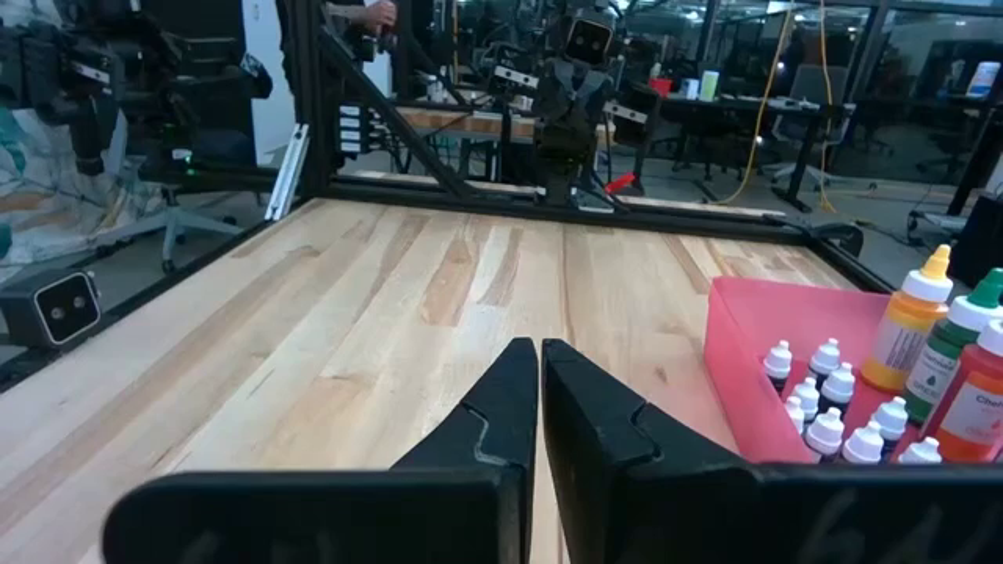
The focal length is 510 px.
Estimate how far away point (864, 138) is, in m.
3.754
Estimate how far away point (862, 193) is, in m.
3.966
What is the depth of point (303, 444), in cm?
31.0
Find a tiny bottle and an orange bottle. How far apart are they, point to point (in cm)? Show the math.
Tiny bottle: at (778, 359), depth ≈ 36.6 cm
Orange bottle: at (917, 307), depth ≈ 37.4 cm
Gap in the image plane ≈ 11.5 cm
Depth gap = 37.4 − 36.6 = 0.8 cm
Total distance = √(gap in the image plane² + depth gap²) = √(11.5² + 0.8²) = 11.5 cm
